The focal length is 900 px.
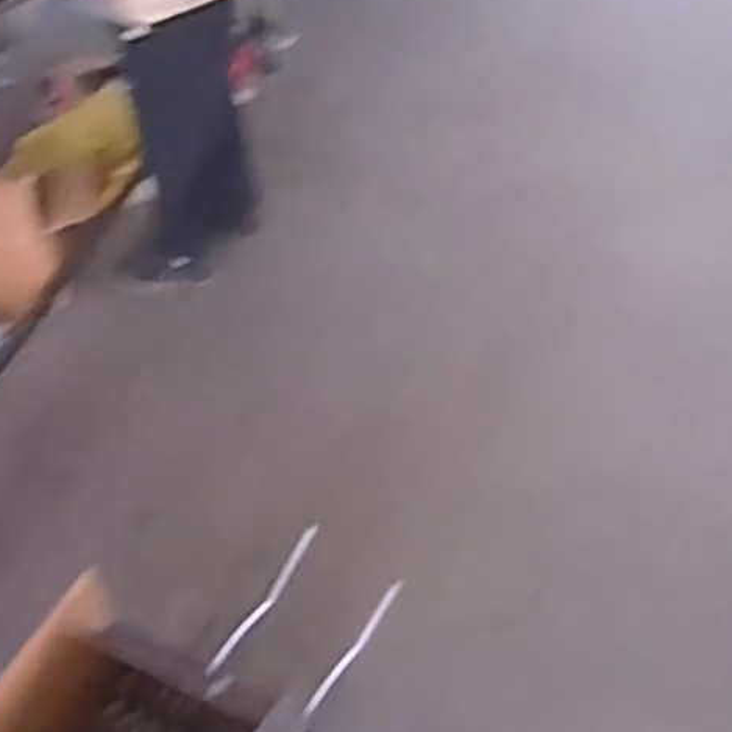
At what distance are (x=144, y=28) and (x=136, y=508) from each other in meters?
1.072

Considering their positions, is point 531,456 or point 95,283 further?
point 95,283

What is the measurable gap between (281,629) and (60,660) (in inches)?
21.09

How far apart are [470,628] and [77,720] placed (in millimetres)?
751

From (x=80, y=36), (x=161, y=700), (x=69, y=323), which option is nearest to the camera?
(x=161, y=700)

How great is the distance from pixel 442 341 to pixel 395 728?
857mm

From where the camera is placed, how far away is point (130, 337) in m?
2.461

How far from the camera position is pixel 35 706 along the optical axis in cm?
135.5

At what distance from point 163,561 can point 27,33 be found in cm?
110.1

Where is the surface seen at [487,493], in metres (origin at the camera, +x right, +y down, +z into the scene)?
(0.270, 0.283, 1.940)

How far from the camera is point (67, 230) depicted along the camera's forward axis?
245.6cm

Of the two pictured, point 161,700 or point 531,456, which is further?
point 531,456

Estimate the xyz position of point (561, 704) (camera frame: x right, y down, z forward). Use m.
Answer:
(0.366, 0.638, 1.621)

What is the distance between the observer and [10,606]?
1846mm

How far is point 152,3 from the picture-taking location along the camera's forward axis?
2.114 metres

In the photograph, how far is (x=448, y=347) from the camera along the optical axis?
2.050 m

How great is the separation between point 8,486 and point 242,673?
781mm

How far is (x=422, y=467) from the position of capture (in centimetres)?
196.2

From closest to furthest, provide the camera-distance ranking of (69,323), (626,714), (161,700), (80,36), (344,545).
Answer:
(161,700) → (626,714) → (344,545) → (80,36) → (69,323)

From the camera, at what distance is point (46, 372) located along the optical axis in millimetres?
2312

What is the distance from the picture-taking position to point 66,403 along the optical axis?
2.333 m

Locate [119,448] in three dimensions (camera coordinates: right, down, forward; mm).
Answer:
(-545, 191, 2102)

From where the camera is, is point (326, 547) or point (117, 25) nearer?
point (326, 547)
